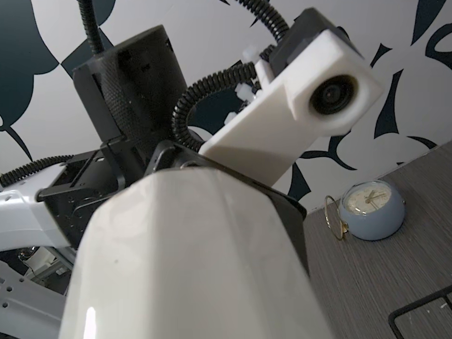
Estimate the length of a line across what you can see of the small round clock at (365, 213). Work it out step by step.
True size ≈ 8.7 cm
Opposite edges: (359, 184), (371, 240)
Apparent size = sqrt((371 - 359)^2 + (240 - 184)^2) = 57 px
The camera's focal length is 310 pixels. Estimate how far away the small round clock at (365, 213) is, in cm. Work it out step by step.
Depth = focal length * true size / apparent size = 310 * 8.7 / 57 = 47.3 cm
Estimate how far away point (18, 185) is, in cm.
27.0
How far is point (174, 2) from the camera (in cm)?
48.6
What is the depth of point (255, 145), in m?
0.160
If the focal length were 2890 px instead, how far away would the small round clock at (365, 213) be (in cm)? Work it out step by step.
Depth = focal length * true size / apparent size = 2890 * 8.7 / 57 = 441.1 cm
